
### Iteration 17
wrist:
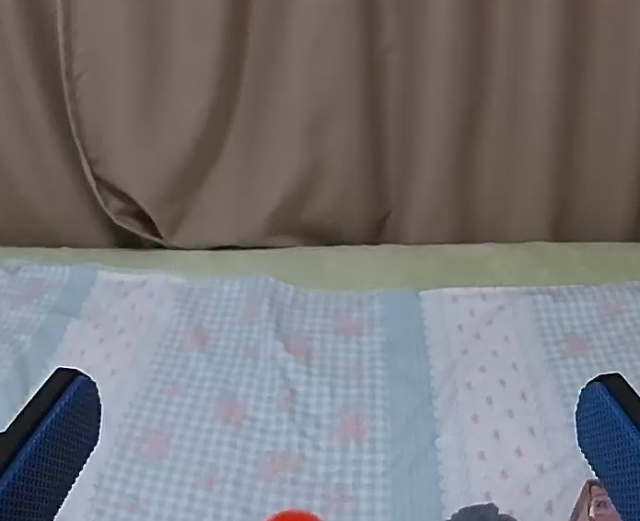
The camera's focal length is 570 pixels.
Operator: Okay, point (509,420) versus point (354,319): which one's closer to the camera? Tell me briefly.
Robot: Point (509,420) is closer.
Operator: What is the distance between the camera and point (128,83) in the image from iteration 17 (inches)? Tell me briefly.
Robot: Estimated at 34.9 inches.
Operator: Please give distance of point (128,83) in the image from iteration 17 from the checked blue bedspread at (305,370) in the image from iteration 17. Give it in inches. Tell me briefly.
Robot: 21.7 inches or so.

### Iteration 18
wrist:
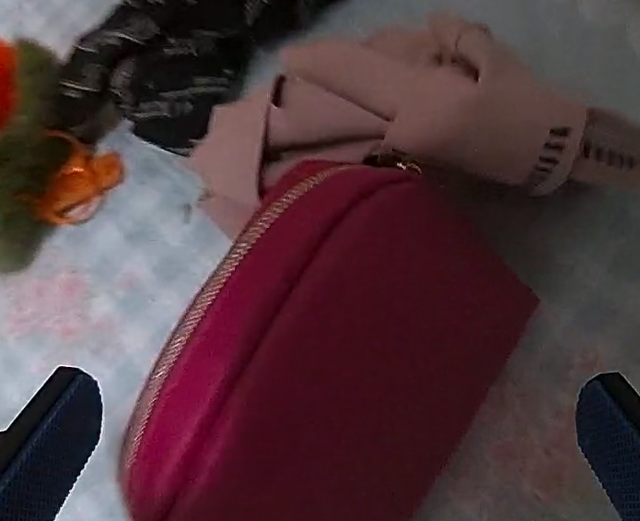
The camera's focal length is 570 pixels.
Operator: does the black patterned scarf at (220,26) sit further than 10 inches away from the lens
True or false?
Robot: False.
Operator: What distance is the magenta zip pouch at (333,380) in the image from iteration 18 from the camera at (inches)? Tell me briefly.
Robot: Roughly 4.6 inches from the viewpoint.
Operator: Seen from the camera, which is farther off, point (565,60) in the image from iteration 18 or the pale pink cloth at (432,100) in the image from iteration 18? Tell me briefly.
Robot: Point (565,60) in the image from iteration 18 lies farther out.
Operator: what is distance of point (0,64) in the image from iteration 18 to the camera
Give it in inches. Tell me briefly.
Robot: The camera is 7.3 inches from point (0,64) in the image from iteration 18.
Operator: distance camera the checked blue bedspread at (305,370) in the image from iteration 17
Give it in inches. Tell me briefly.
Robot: It's roughly 33.5 inches from the lens.
